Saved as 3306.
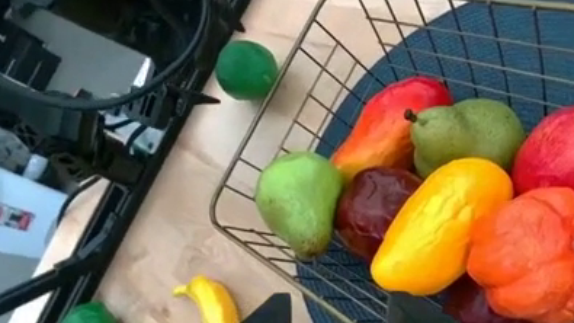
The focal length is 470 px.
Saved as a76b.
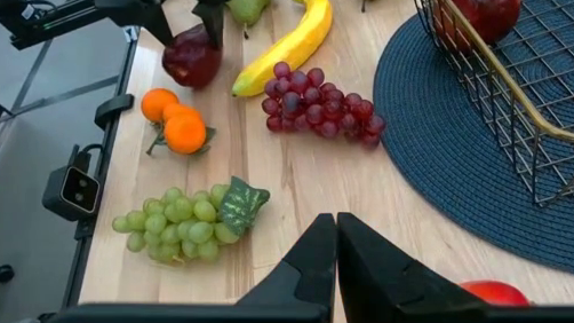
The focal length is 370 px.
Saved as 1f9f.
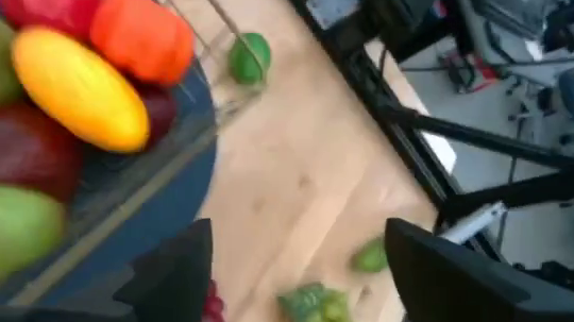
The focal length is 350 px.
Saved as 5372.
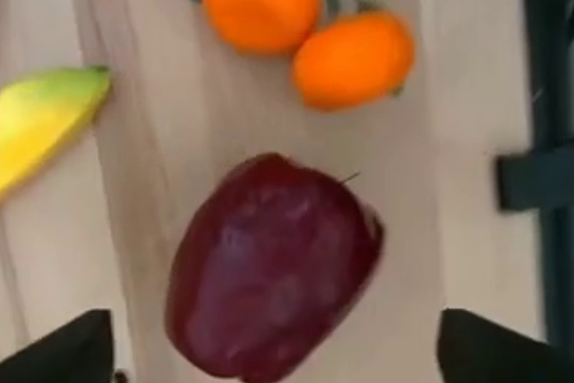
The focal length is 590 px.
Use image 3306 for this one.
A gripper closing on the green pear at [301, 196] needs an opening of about 3 inches.
